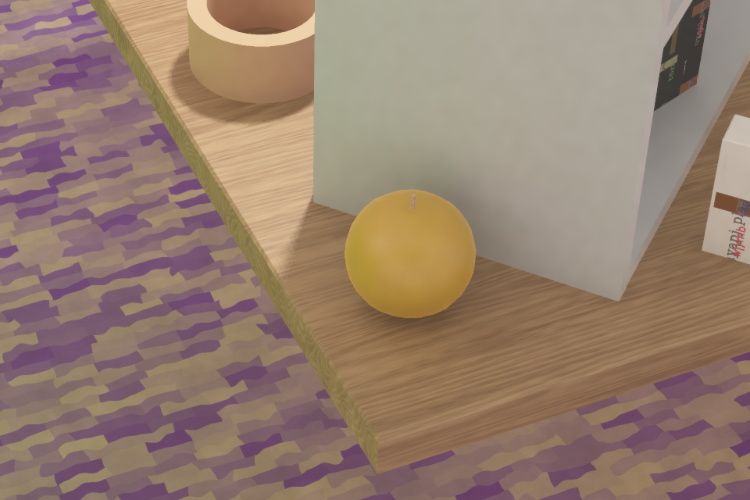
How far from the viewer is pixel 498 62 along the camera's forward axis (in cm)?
114.7

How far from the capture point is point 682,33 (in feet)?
4.306

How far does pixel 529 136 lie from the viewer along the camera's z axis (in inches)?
46.07

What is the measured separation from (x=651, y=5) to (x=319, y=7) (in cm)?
21.0

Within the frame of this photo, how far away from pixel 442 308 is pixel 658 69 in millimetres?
195

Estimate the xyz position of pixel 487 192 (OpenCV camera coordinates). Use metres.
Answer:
(0.069, -0.035, 1.212)

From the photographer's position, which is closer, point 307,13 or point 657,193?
point 657,193

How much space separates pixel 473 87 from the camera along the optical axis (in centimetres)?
116.6

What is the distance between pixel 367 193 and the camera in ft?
4.122

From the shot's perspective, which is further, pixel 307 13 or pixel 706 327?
pixel 307 13

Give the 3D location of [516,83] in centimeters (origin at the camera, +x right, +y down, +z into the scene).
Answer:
(8.2, -9.7, 115.0)

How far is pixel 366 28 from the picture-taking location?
1.173 metres

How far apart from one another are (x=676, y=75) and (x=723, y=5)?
0.414 ft

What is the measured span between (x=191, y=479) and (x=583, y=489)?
406mm

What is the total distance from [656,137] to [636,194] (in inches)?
6.42

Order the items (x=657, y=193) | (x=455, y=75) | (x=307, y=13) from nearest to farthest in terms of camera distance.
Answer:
1. (x=455, y=75)
2. (x=657, y=193)
3. (x=307, y=13)

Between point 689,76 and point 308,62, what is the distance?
0.852ft

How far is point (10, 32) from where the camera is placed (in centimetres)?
262.4

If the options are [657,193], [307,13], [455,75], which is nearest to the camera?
[455,75]

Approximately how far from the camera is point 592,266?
1.212 meters

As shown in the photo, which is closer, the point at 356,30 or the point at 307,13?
the point at 356,30

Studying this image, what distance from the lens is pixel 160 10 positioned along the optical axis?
4.711 ft

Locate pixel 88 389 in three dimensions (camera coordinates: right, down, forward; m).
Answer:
(-0.309, 0.151, 2.144)
